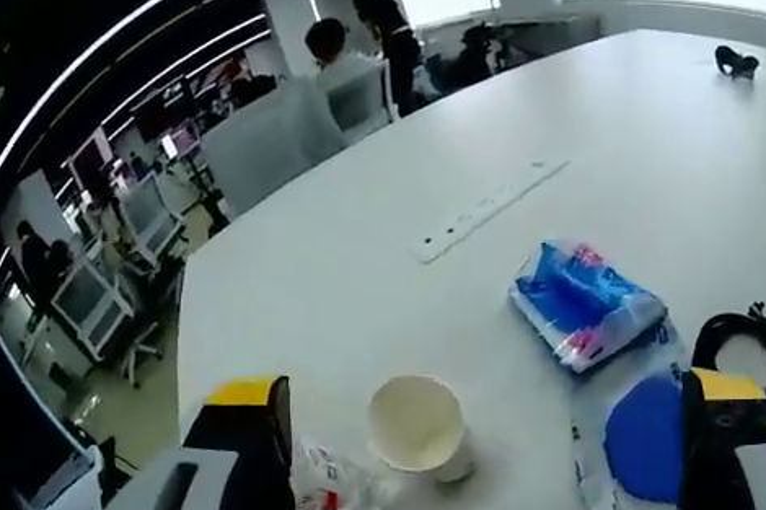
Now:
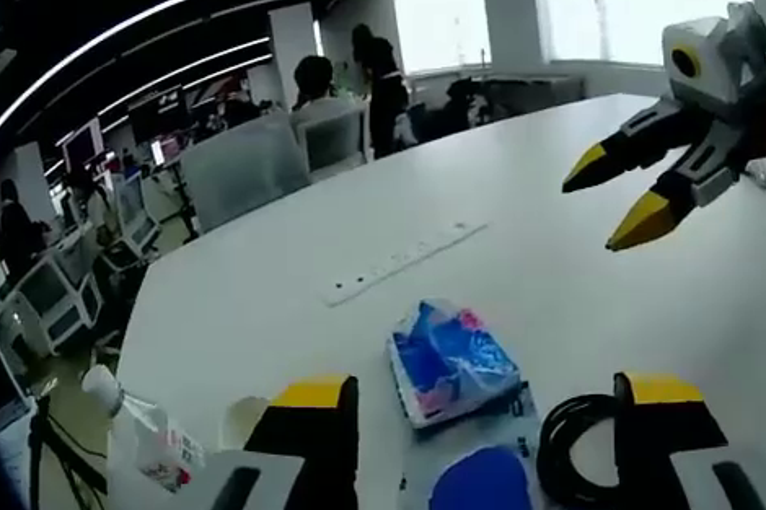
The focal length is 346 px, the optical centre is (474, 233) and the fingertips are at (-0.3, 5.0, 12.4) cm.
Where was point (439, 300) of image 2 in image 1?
[557, 239]
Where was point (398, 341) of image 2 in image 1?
[522, 287]
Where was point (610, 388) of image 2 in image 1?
[744, 311]
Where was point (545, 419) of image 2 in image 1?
[697, 339]
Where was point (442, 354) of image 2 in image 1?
[590, 290]
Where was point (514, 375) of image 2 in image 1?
[657, 302]
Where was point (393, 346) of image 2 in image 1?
[517, 293]
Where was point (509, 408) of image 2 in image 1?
[656, 336]
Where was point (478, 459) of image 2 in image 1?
[639, 392]
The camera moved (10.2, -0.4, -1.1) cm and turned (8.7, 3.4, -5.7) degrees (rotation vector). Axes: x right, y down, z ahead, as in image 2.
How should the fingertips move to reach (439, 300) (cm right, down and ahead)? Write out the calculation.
In image 1: (557, 239)
Lens distortion: small
Without the rotation = (557, 239) rotated by (-8.7, -3.4, 5.7) degrees = (533, 299)
Parallax in x = 533 - 439 = 94 px
Pixels from centre = 533 - 474 = 59 px
Depth = (focal length × move right - pixels from centre × move ahead) / parallax = (346 × 10.2 - 59 × (-1.1)) / 94 = (3529.2 - (-64.9)) / 94 = 3594.1 / 94 = 38.2 cm
Right of the camera ≈ -4.0 cm
Down from the camera ≈ 7.5 cm
From the fingertips = (right, down, depth) - fingertips = (-4.0, 7.5, 38.2) - (-0.3, 5.0, 12.4) = (-3.7, 2.5, 25.8) cm
Is that point where the fingertips would close? no
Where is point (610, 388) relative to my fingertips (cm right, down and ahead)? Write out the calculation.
In image 1: (744, 311)
Lens distortion: too large to triangulate
Depth by eye ≈ 27.8 cm
Right of the camera ≈ 12.5 cm
Down from the camera ≈ 14.2 cm
From the fingertips = (right, down, depth) - fingertips = (12.5, 14.2, 27.8) - (-0.3, 5.0, 12.4) = (12.8, 9.2, 15.4) cm
Is that point where the fingertips would close? no
